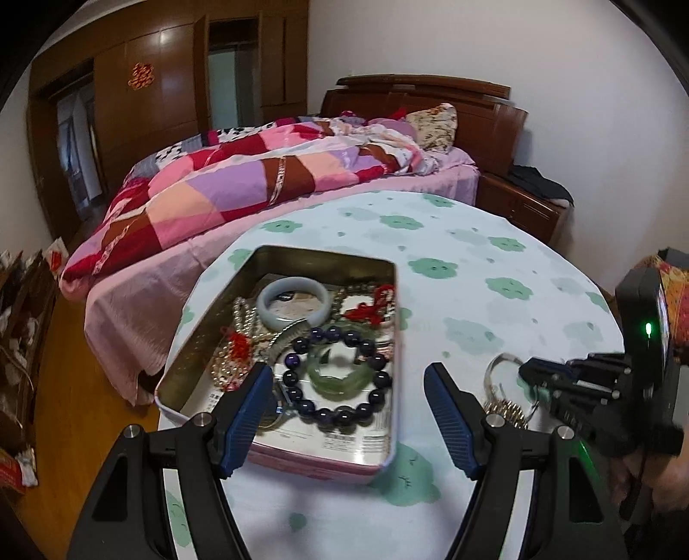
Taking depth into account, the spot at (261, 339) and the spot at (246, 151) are 1.001 m apart.
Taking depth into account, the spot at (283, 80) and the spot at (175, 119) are 1.375 m apart.
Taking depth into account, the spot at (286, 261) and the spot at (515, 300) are 0.282 m apart.
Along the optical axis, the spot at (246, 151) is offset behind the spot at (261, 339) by 0.694 m.
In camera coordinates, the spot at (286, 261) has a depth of 0.284 m.
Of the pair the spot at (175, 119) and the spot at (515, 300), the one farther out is the spot at (175, 119).
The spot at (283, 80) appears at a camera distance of 2.376 m.
